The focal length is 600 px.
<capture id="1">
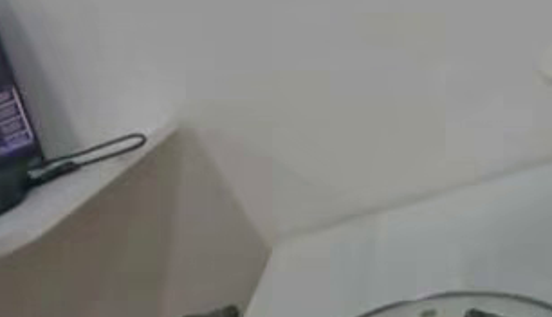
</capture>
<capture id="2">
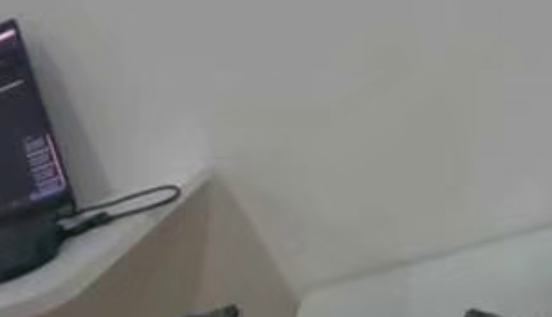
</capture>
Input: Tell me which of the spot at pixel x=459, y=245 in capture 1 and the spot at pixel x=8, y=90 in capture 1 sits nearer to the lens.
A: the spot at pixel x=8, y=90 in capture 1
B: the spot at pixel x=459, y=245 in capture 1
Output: B
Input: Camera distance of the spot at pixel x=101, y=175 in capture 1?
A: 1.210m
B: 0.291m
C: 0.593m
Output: C
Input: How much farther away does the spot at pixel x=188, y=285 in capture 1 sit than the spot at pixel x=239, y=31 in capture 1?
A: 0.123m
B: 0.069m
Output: A
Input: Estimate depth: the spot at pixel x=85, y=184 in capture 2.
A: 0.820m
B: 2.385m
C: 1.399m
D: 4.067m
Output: A
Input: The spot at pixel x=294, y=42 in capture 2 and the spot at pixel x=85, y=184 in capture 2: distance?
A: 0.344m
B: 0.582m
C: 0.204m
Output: A
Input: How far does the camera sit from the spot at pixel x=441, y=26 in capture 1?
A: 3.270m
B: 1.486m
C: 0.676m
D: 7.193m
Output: C
